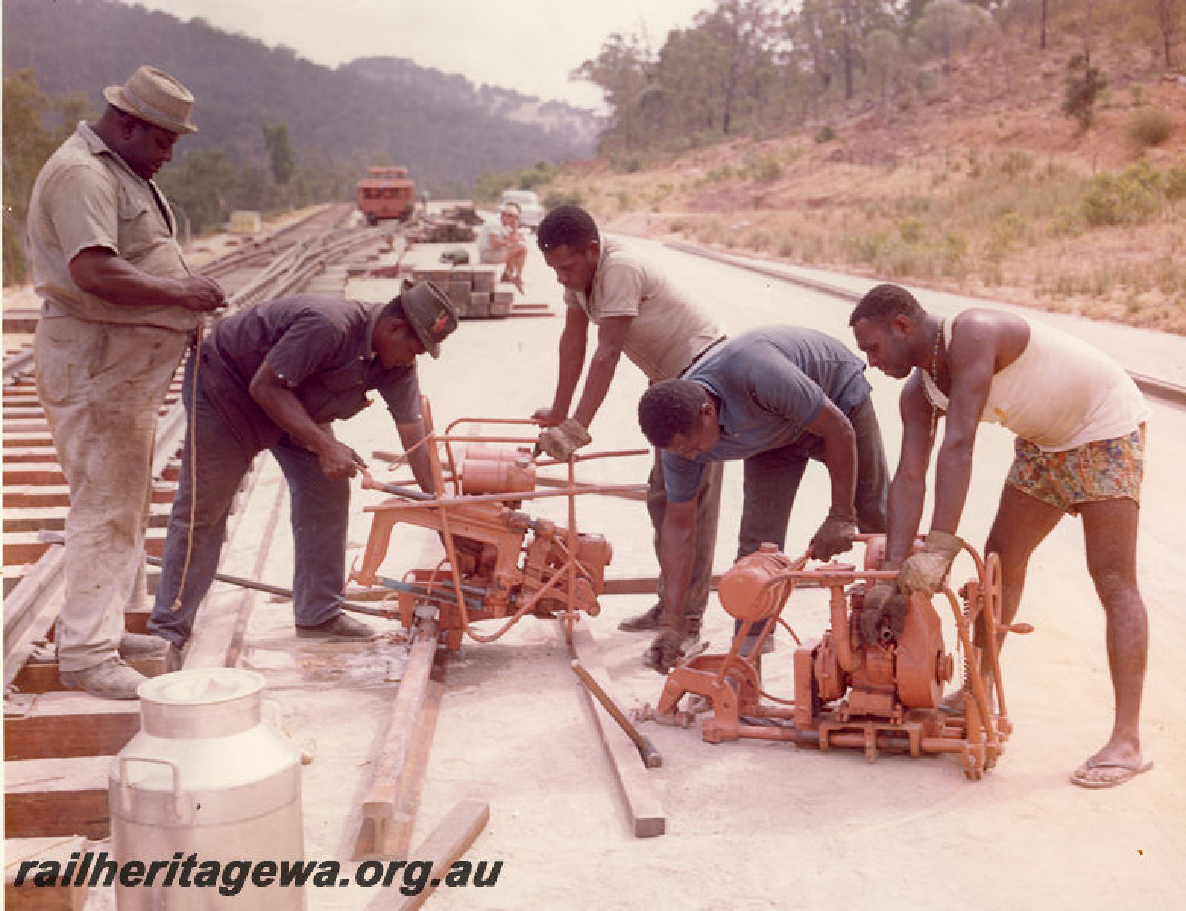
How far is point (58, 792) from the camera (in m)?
3.932
